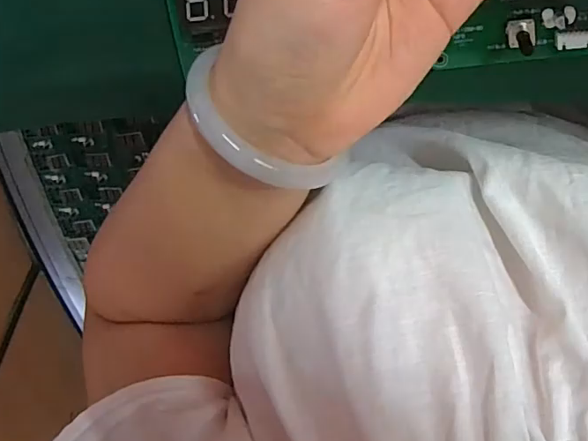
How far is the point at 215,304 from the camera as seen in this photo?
0.884 feet

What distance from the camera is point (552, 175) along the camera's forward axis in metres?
0.209

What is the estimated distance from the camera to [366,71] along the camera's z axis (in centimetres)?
16.9

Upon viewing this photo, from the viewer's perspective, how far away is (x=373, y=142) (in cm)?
30.6

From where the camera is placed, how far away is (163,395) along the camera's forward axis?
204 millimetres

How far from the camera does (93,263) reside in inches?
11.44

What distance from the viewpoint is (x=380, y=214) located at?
211 mm
